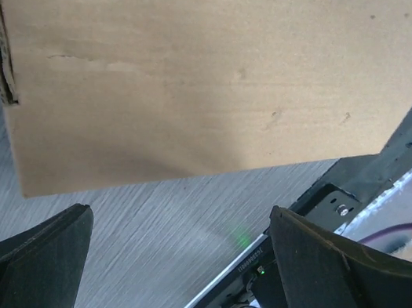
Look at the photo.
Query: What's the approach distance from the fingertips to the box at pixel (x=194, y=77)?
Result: 16 mm
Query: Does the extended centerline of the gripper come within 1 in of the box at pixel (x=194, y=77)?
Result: No
